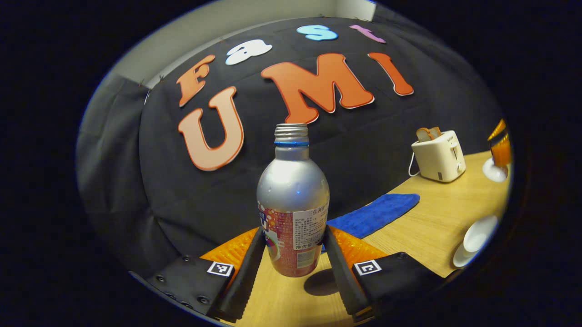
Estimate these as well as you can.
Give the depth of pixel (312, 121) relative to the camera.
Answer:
~427 mm
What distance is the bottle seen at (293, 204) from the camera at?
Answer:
~91 mm
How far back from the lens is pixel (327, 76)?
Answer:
~412 mm
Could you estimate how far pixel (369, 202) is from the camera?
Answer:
~472 mm
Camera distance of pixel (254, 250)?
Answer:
~92 mm
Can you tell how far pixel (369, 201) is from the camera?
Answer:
~471 mm
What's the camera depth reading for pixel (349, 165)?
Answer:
~452 mm
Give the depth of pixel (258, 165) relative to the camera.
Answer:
~424 mm
